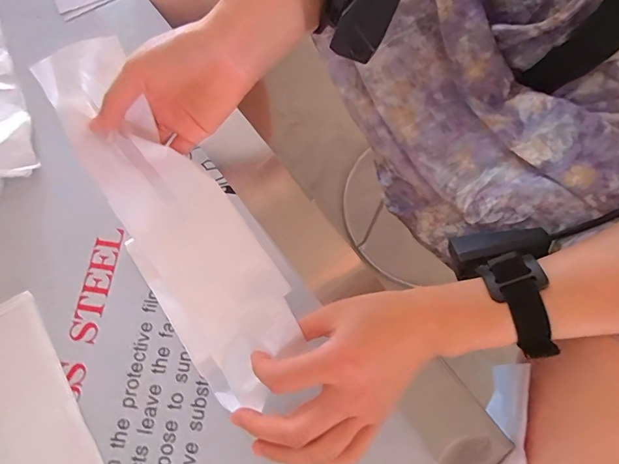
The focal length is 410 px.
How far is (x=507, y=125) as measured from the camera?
352 mm

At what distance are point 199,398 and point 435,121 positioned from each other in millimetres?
310

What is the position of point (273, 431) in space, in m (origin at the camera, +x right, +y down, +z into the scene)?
(-0.022, 0.125, 0.258)

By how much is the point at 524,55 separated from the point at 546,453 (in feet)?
1.037

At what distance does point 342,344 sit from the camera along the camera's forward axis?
25.9cm

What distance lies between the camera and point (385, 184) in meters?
0.563

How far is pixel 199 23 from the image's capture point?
0.285m

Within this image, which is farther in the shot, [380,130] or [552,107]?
[380,130]

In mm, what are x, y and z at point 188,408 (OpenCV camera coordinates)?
(-93, 136, 317)

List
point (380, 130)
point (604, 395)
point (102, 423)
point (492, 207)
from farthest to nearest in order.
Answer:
point (380, 130), point (492, 207), point (102, 423), point (604, 395)

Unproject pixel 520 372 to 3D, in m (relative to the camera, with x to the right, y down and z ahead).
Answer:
(0.161, 0.108, 0.315)

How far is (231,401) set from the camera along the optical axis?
0.311 m

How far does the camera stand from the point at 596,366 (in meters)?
0.287

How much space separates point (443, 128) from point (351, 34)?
14.8cm

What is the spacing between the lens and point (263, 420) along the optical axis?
0.867 feet

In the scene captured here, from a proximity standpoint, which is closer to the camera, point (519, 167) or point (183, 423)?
point (183, 423)

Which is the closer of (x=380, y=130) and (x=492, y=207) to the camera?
(x=492, y=207)

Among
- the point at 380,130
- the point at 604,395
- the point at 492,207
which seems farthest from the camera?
the point at 380,130

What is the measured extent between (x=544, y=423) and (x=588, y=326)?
76 millimetres

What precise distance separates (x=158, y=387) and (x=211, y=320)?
0.070 meters

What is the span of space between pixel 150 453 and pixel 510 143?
1.242 ft

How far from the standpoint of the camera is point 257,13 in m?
0.280

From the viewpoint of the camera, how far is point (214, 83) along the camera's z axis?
301mm
